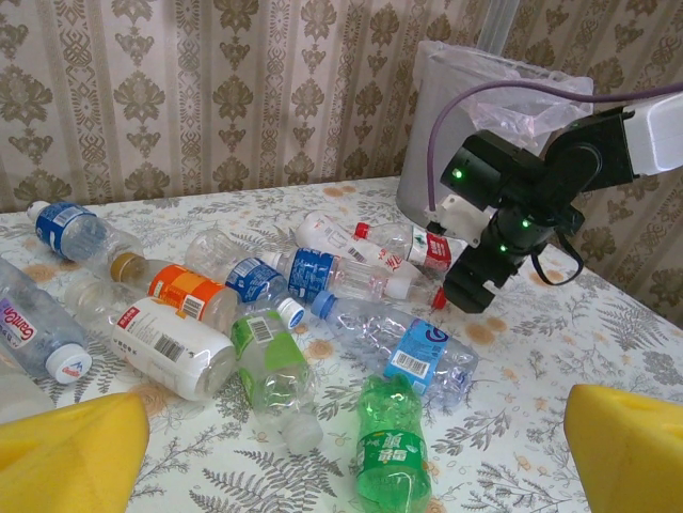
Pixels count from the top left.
(1) Zoomed in at the bottom of this image and scrolling up, which of the white cap at (69, 362) or the green bottle at (392, 485) comes into view first?
Solution: the green bottle
(2) Where would you grab the white cap at (69, 362), its left or right side, to pull it in toward the middle of the image?
Solution: right
(3) In which direction, leftward or rightward from the camera, would a sideways sweep of the white cap at (69, 362) bring it into contact with the green bottle at (392, 485)?
Solution: rightward
